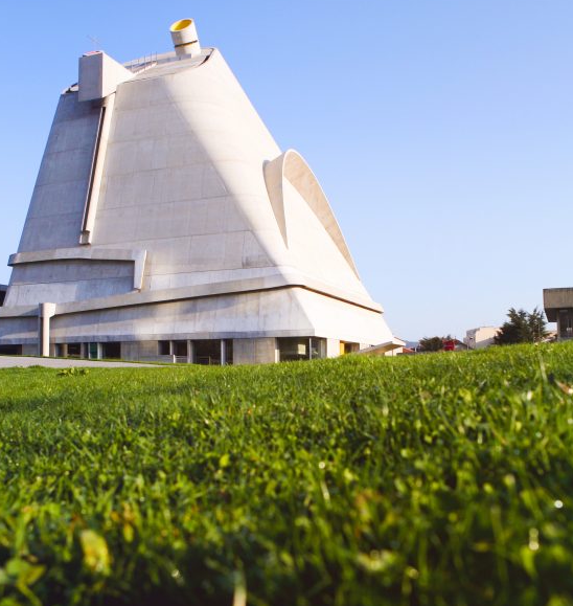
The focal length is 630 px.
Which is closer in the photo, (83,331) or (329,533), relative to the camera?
(329,533)

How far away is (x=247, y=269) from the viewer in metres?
34.9

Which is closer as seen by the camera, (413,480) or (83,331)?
(413,480)

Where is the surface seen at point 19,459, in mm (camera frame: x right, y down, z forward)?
(-1839, 1079, 4246)

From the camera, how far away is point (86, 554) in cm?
207

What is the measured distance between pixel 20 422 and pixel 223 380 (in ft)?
9.05

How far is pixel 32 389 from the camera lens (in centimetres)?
972

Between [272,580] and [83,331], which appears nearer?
[272,580]

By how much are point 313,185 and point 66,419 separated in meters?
41.4

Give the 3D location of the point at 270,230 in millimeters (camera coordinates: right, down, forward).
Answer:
(-934, -4111, 35907)

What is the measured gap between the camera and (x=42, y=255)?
38339mm

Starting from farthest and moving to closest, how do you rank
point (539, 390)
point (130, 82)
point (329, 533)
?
point (130, 82) > point (539, 390) > point (329, 533)

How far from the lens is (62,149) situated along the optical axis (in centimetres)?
4119

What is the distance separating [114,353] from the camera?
3705 cm

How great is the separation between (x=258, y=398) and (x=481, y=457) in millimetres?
2952

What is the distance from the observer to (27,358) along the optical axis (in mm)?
28376

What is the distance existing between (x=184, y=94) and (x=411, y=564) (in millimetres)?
40679

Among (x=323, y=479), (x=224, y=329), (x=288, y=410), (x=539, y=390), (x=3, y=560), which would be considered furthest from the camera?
(x=224, y=329)

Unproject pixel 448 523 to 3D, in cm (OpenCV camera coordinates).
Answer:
(48, 65, 183)

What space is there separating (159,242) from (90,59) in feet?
42.8

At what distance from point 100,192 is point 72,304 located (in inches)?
287

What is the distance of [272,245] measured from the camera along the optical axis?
35378 millimetres

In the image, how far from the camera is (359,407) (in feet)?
14.7
